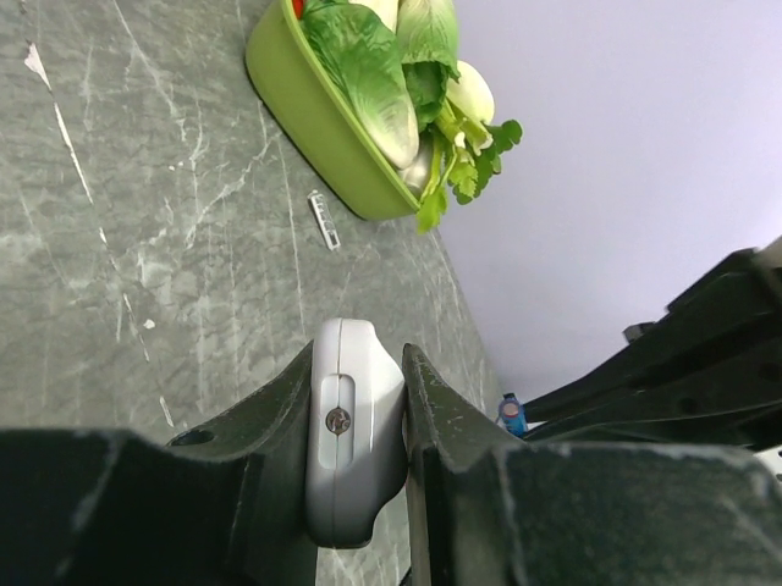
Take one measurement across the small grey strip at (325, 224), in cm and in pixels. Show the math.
Physical size ≈ 6.1 cm
Edges: (313, 191), (334, 249)
Size in the image = √((334 − 313)² + (249 − 191)²) = 62 px
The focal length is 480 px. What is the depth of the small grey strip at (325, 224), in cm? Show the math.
Depth = focal length × physical size / size in the image = 480 × 6.1 / 62 = 47.2 cm
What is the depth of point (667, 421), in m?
0.217
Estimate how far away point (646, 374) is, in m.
0.206
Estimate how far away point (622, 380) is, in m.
0.211
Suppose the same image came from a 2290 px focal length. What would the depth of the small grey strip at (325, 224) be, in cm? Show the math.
Depth = focal length × physical size / size in the image = 2290 × 6.1 / 62 = 225.3 cm
